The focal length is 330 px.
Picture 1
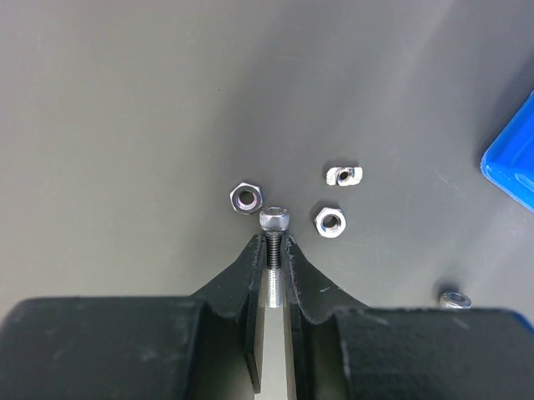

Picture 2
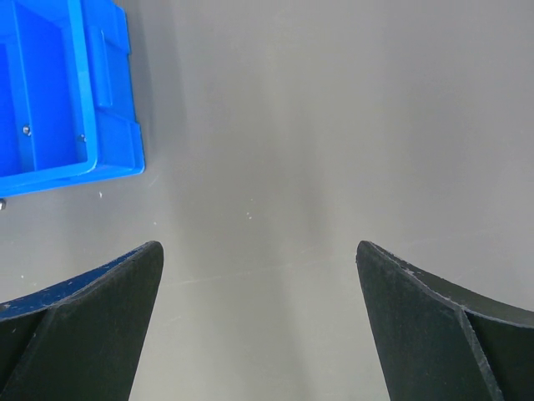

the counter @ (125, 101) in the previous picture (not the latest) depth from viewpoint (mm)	136
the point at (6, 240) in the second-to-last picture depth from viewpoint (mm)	152
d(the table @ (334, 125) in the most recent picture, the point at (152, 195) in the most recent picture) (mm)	211
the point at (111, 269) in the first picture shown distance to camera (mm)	155
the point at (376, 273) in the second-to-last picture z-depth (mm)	155
